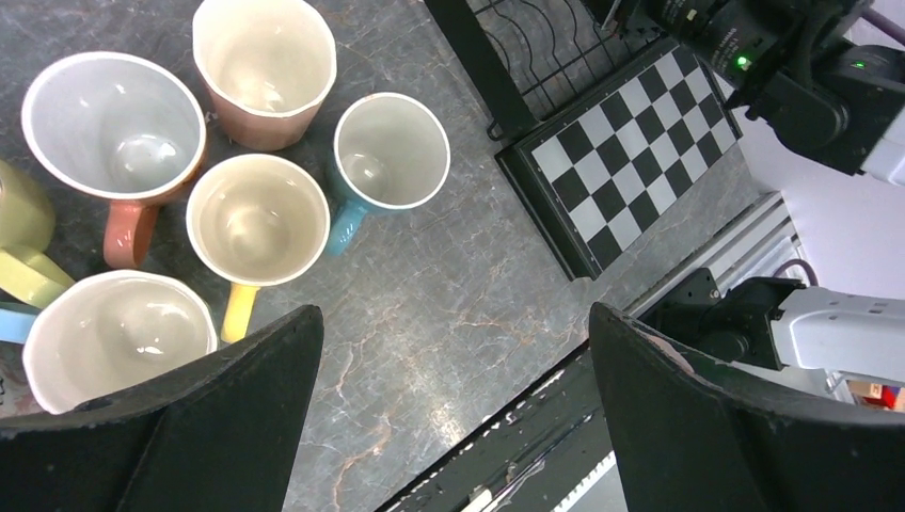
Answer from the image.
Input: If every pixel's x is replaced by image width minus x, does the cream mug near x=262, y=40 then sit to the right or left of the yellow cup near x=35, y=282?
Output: left
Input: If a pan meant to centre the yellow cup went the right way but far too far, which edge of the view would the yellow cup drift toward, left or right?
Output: right
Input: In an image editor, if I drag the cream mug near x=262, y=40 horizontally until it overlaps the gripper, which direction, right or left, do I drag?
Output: right
